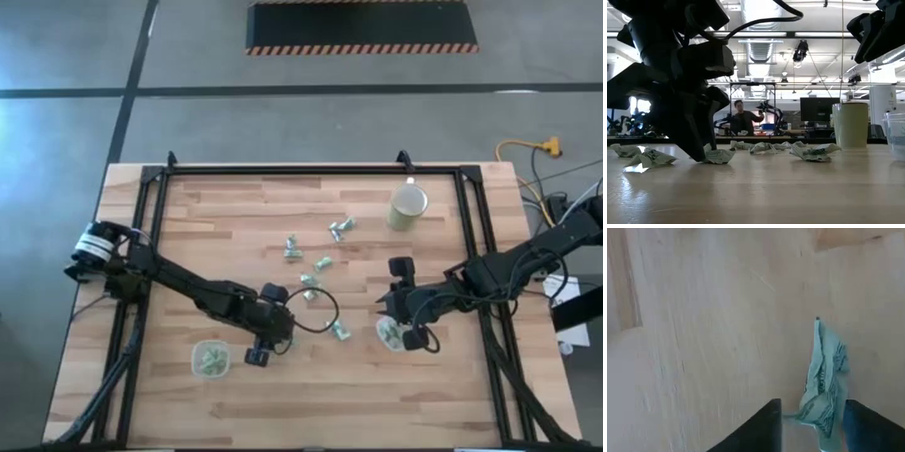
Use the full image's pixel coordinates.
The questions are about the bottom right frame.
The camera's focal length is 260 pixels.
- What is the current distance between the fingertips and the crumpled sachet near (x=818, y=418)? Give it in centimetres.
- Distance from the claw tips to the crumpled sachet near (x=818, y=418) is estimated at 0.7 cm.
